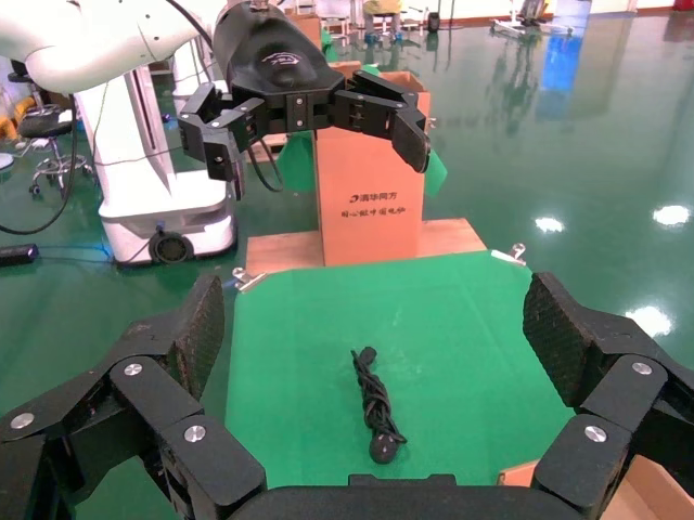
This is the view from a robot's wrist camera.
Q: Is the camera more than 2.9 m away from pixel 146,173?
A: No
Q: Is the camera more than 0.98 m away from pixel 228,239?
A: Yes
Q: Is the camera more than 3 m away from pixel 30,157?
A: Yes
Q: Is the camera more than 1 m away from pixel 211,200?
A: Yes
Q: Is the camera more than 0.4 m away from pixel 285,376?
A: Yes
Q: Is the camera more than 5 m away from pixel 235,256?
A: No
